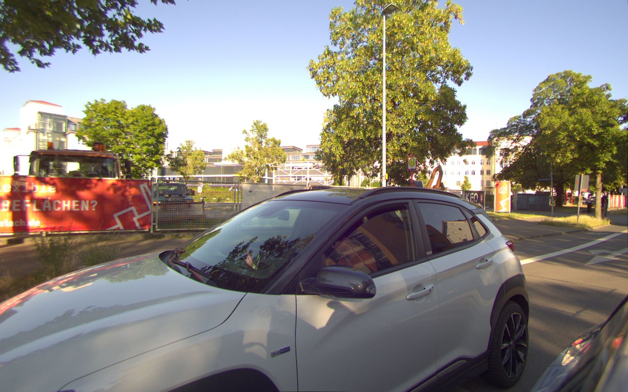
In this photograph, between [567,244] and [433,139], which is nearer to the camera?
[567,244]

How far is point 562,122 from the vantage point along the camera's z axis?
2135 cm

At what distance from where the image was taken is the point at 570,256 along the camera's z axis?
8593mm

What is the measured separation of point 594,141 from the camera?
20.8 m

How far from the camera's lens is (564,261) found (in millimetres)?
7798

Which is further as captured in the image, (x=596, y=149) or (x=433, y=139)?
(x=596, y=149)

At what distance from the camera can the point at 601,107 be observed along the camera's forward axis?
751 inches

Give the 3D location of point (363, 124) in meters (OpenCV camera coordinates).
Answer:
(2.69, -3.27, 16.33)

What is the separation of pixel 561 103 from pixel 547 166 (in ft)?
41.5

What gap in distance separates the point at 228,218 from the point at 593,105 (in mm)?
25807

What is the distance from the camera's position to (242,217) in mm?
2503

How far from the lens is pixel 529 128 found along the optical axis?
36.3 metres

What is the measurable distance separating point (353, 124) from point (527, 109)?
105 ft

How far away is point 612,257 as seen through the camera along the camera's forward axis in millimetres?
8468

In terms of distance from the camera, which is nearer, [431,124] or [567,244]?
[567,244]

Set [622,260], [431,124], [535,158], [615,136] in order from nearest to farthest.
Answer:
[622,260]
[431,124]
[615,136]
[535,158]

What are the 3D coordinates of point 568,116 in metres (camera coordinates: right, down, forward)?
(16.49, -4.67, 20.67)

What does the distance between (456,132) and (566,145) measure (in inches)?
445

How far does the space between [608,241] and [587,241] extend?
645 millimetres

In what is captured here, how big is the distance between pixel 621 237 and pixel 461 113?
7.94 meters

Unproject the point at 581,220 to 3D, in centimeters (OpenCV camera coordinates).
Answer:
(1536, 156, 1839)

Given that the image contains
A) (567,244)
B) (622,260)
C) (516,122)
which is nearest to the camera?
(622,260)

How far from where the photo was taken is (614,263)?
7623 mm
